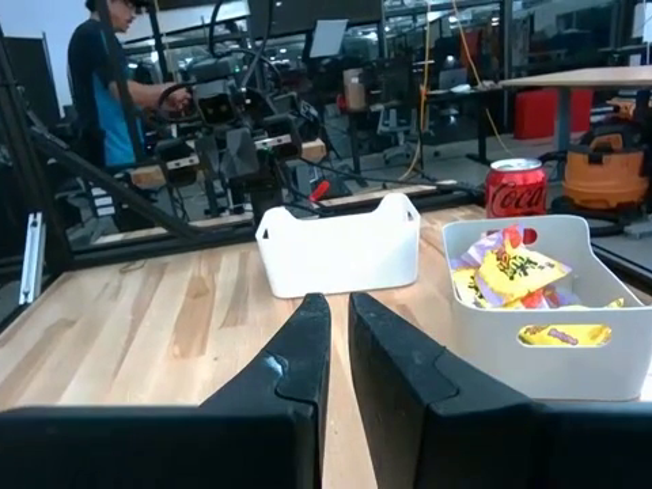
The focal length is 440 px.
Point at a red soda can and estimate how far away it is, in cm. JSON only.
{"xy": [516, 182], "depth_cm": 49.2}
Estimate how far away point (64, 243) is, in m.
0.738
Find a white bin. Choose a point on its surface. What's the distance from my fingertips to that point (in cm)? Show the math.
Where the fingertips would meet: pixel (347, 318), depth ~ 10.9 cm
White bin: pixel (336, 256), depth ~ 51.0 cm
Forward = object depth - fingertip depth = 51.0 - 10.9 = 40.1 cm
Right of the fingertips ~ 2.6 cm
Down from the fingertips ~ -0.4 cm
Straight-line distance = sqrt(forward**2 + right**2 + down**2) = sqrt(40.1**2 + 2.6**2 + (-0.4)**2) = 40.2 cm
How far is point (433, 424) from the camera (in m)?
0.060
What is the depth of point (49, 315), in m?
0.589
